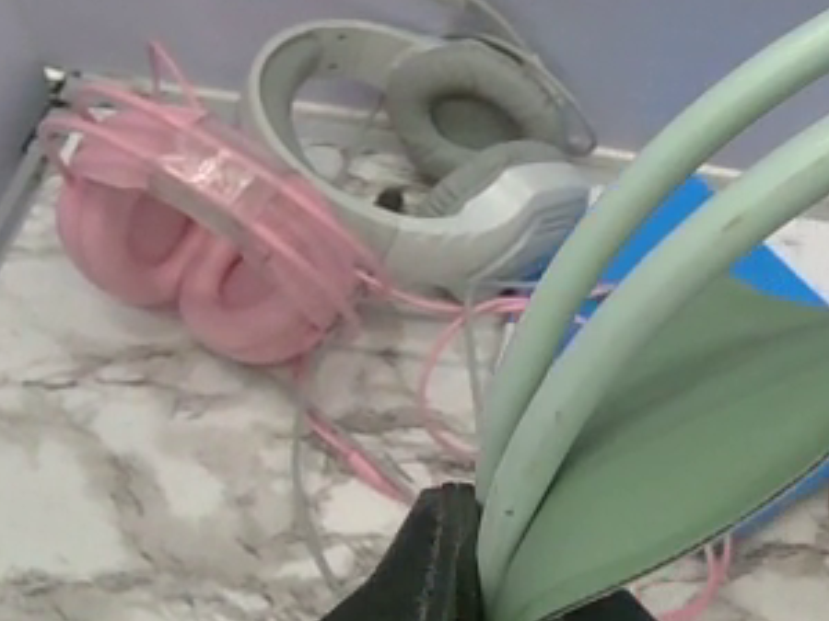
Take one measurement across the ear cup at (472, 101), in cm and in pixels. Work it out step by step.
Actual size ≈ 9.7 cm
Edge pixels: (393, 127), (537, 80)
Size in pixels = √((537 - 393)² + (127 - 80)²) = 151 px
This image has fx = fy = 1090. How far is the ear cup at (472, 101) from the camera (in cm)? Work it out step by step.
Depth = focal length × actual size / size in pixels = 1090 × 9.7 / 151 = 70.0 cm
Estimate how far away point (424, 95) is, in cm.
66.6
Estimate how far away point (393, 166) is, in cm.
71.5
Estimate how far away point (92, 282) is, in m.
0.602
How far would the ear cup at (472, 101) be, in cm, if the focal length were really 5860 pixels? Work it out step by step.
Depth = focal length × actual size / size in pixels = 5860 × 9.7 / 151 = 376.4 cm
